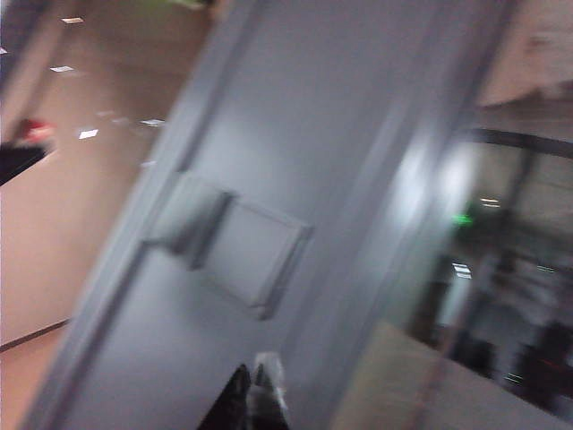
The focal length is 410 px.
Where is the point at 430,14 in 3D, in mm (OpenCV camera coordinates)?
(120, -173, 355)

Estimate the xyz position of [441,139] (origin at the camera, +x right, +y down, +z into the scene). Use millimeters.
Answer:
(126, -63, 344)

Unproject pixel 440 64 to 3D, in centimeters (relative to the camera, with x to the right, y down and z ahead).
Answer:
(12.1, -12.2, 33.5)

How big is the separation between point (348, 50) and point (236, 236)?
0.209 m

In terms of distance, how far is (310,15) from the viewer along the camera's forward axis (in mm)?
433

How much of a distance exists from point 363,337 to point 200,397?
0.160 m

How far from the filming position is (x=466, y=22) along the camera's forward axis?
13.49 inches

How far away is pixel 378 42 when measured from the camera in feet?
1.236

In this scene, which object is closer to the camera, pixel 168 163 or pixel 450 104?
pixel 450 104

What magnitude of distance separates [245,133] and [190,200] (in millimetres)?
92

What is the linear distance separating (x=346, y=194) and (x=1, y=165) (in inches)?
13.29

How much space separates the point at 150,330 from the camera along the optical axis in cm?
43.0

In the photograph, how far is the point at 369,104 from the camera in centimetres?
36.3

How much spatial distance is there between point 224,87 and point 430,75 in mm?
235

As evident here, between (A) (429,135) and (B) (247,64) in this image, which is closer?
(A) (429,135)

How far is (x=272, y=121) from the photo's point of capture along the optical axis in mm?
420

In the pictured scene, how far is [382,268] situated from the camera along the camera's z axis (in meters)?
0.339

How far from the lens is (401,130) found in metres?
0.336

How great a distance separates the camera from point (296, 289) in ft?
1.132

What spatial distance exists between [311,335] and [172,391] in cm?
16.5
